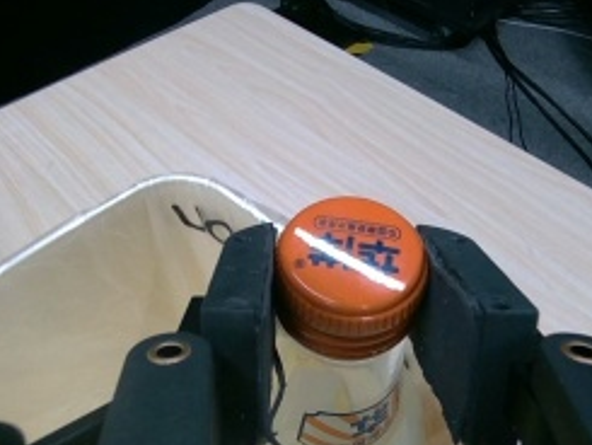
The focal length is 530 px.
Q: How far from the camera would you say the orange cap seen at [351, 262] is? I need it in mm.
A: I'd say 91 millimeters.
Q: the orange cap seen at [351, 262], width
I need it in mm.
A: The orange cap seen at [351, 262]: about 25 millimeters.
